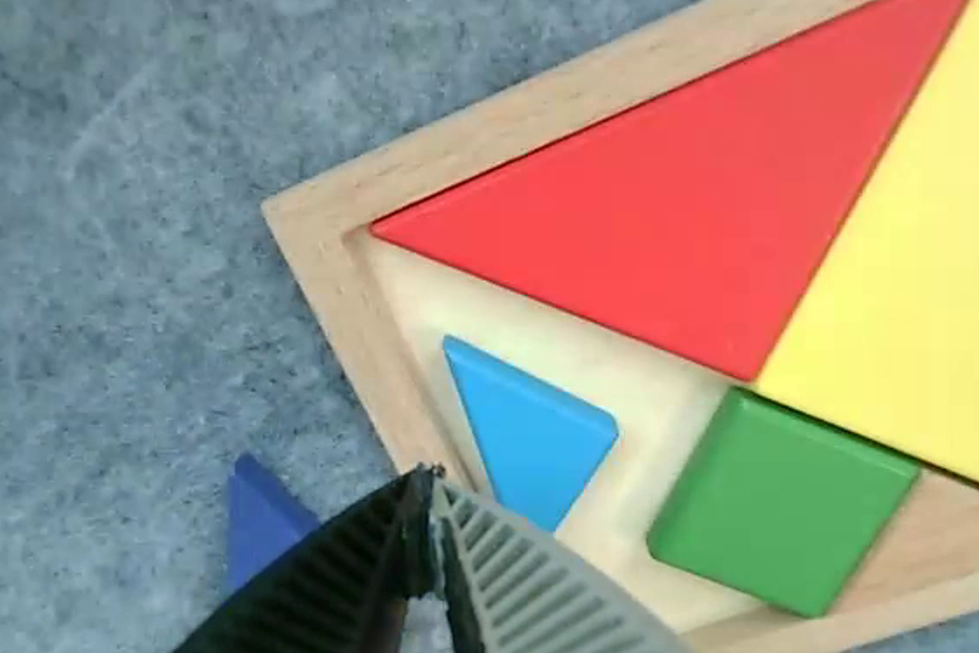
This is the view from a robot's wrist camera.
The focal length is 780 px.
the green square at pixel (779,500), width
3.6 cm.
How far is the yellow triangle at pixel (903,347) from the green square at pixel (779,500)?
3.3 cm.
